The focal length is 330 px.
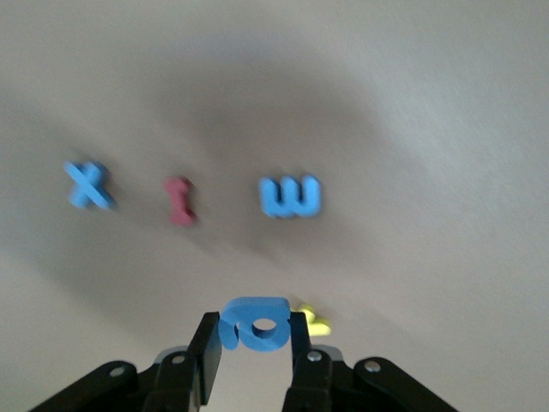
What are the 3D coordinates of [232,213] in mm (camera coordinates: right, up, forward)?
(-29, -4, 222)

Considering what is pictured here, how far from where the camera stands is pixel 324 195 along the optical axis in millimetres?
209

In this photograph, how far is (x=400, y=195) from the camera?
201 mm

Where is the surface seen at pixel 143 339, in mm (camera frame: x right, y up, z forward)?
(-107, -106, 266)

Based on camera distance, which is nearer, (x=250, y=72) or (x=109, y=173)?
(x=250, y=72)

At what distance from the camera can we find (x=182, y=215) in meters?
0.224

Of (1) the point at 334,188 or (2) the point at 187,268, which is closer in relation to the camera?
(1) the point at 334,188

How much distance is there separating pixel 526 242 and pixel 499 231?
0.017 meters

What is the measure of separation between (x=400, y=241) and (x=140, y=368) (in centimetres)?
23.1

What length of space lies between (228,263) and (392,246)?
0.111 m

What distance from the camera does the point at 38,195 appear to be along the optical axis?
244mm

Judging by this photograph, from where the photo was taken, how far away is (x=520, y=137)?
0.181m

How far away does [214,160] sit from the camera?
0.703 feet

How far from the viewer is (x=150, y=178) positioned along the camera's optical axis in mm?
225

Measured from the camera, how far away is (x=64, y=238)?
0.824ft

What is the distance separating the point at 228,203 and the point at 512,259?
18.0cm

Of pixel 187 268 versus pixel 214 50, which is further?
pixel 187 268
